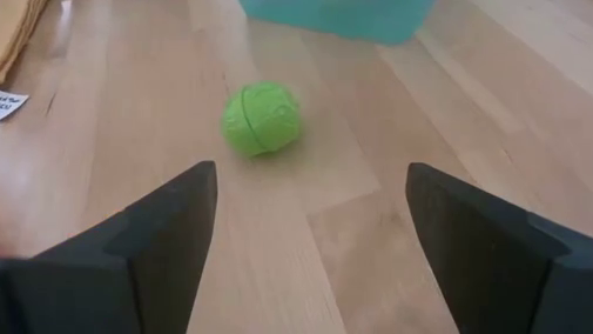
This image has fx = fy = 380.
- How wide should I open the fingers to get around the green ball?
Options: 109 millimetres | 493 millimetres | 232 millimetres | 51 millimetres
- 51 millimetres
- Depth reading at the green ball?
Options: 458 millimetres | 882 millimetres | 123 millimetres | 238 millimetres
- 238 millimetres
